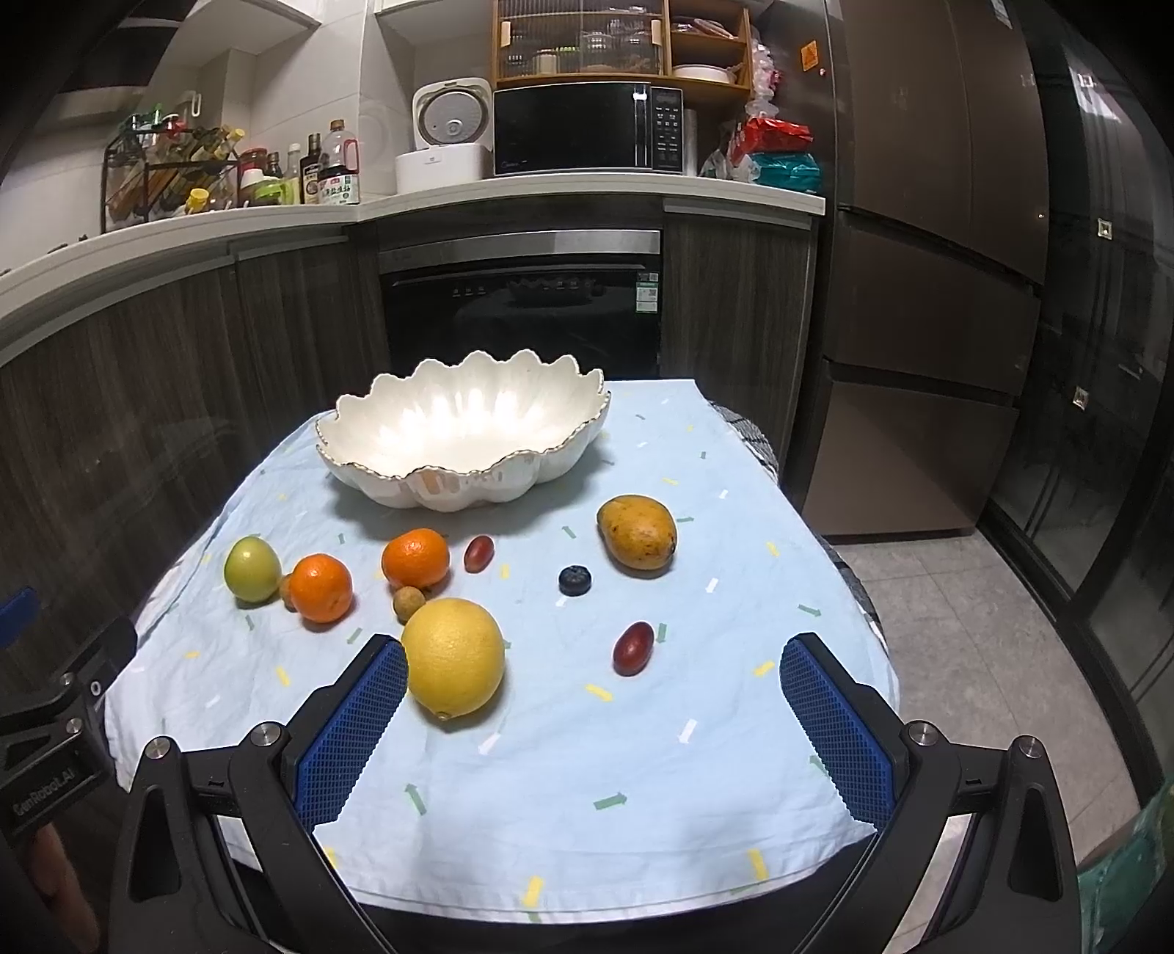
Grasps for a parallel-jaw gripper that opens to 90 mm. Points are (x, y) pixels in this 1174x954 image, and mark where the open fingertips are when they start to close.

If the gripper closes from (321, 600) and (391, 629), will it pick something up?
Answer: No

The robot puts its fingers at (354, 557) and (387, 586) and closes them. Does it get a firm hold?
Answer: No

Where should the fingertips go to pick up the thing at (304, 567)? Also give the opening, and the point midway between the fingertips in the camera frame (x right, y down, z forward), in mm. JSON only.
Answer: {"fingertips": [[290, 622], [362, 576]], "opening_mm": 62, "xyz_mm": [-178, 63, 259]}

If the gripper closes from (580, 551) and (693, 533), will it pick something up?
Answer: Yes

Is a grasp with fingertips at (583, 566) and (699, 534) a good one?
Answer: Yes

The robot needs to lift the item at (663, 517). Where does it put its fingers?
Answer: [[589, 545], [682, 531]]

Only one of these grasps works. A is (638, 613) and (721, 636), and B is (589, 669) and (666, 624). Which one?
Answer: B

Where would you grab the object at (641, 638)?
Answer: [[602, 638], [668, 662]]

